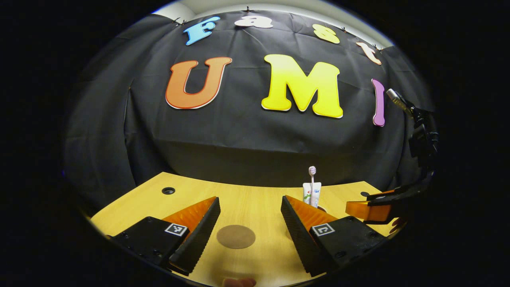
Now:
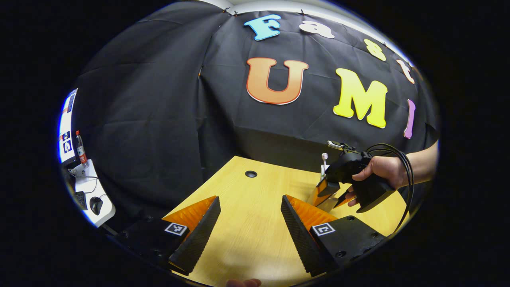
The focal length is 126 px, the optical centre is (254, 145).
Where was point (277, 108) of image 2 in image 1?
[194, 113]
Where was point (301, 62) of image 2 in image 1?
[224, 57]
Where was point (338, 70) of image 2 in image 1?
[267, 57]
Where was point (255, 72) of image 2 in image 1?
[175, 78]
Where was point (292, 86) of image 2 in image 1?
[209, 85]
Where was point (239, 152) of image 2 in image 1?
[167, 167]
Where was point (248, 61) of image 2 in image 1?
[171, 67]
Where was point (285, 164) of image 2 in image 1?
[211, 178]
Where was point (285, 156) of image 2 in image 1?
[207, 169]
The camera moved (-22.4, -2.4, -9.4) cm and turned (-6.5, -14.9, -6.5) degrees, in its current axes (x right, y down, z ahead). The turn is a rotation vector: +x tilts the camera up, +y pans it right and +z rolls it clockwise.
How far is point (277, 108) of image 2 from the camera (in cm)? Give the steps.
Match in image 1: (194, 113)
Lens distortion: too large to triangulate
Estimated depth ≈ 58.8 cm
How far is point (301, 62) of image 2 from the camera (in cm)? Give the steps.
Match in image 1: (224, 57)
Lens distortion: too large to triangulate
Estimated depth ≈ 51.4 cm
